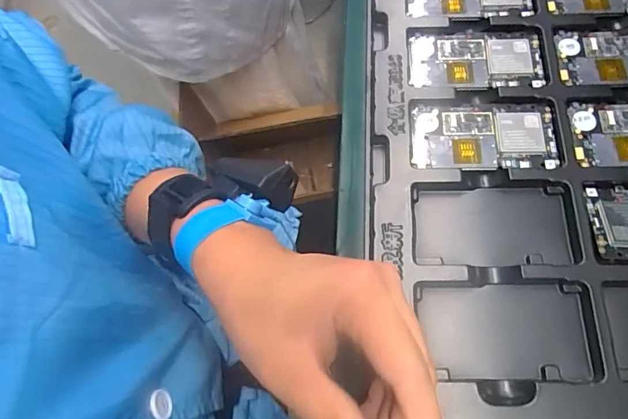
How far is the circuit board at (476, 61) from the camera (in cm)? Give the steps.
Endpoints: (408, 60), (542, 60)
Actual size ≈ 13.0 cm
Size in pixels = 542 - 408 = 134 px
Focal length ≈ 440 px
Depth = focal length × actual size / size in pixels = 440 × 13.0 / 134 = 42.7 cm
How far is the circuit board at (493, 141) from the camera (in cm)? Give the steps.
Endpoints: (409, 139), (556, 141)
Actual size ≈ 13.0 cm
Size in pixels = √((556 - 409)² + (141 - 139)²) = 147 px
Depth = focal length × actual size / size in pixels = 440 × 13.0 / 147 = 38.9 cm
